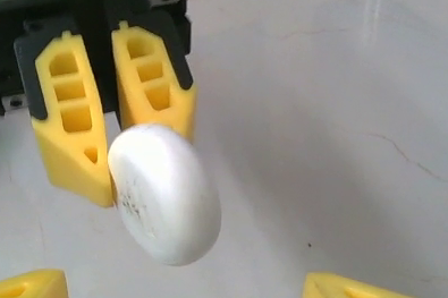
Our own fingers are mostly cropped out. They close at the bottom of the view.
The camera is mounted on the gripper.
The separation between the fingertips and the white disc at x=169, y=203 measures 37 millimeters.
